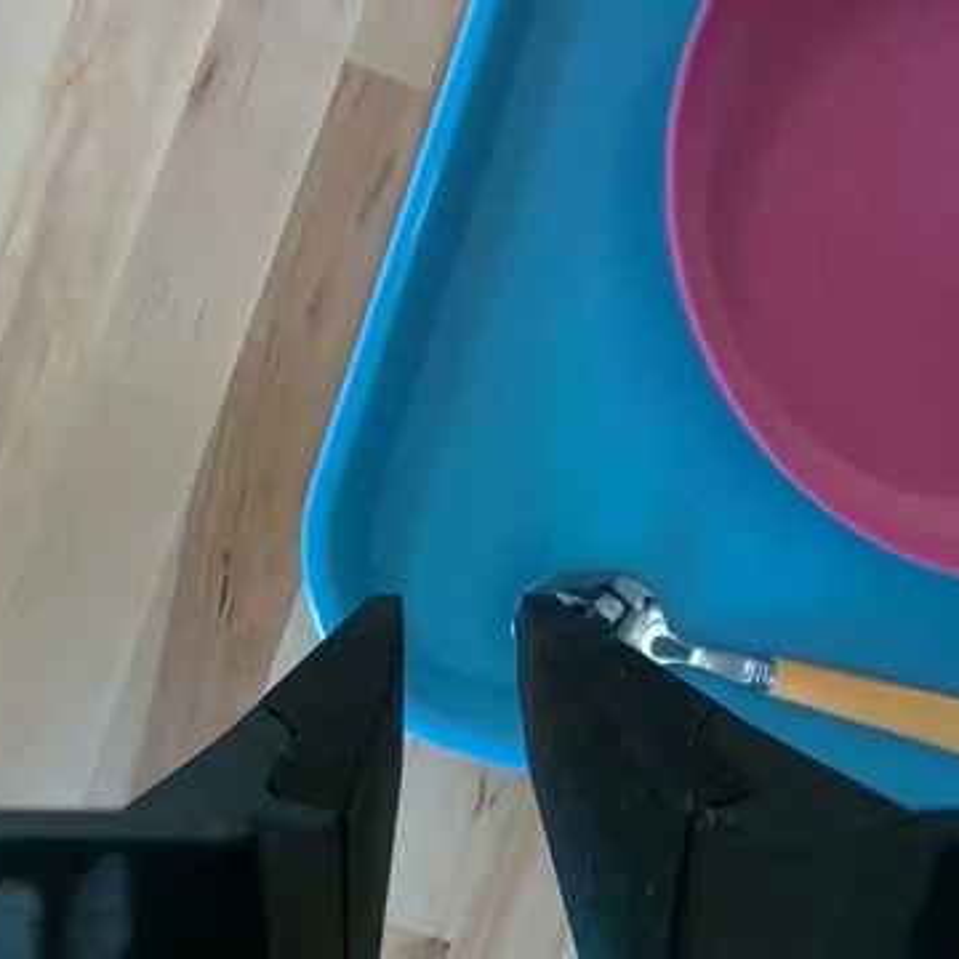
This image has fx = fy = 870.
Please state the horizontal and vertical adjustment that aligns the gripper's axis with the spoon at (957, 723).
Shift 19.2 cm to the right and 12.8 cm down.
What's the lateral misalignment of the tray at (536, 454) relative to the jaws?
Something like 3.8 cm to the right.
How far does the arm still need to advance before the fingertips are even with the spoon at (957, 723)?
I'd say 16.3 cm.
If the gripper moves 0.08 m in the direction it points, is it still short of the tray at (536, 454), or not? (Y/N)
Y
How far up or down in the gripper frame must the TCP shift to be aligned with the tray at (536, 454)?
The up/down offset of the tray at (536, 454) from the tool axis, in the gripper frame, is 3.4 cm down.
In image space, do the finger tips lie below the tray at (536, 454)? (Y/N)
Y.
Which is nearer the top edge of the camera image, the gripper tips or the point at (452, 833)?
The gripper tips are nearer the top of the camera image than the point at (452, 833).
